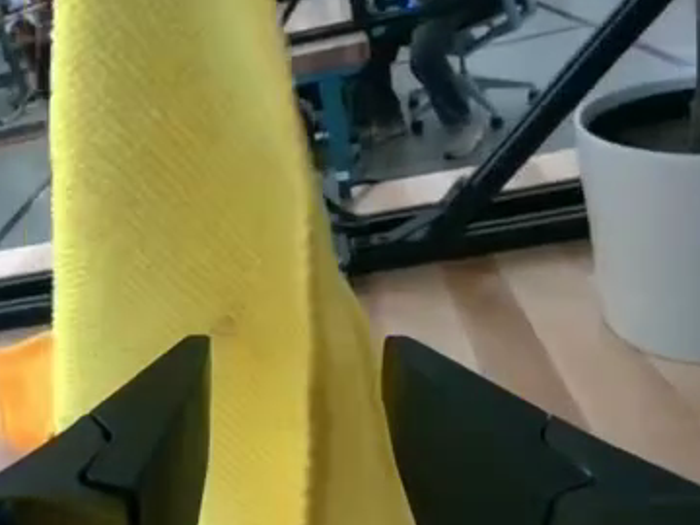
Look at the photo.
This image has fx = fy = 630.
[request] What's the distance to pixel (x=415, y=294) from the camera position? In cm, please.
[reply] Approximately 51.6 cm.
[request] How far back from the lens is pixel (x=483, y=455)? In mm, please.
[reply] Close to 75 mm.
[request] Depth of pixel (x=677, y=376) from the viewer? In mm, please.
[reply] Maybe 401 mm.
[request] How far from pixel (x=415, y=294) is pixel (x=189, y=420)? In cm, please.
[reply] Around 44.2 cm.
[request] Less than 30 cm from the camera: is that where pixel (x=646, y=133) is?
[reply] No
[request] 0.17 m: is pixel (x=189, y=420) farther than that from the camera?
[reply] No
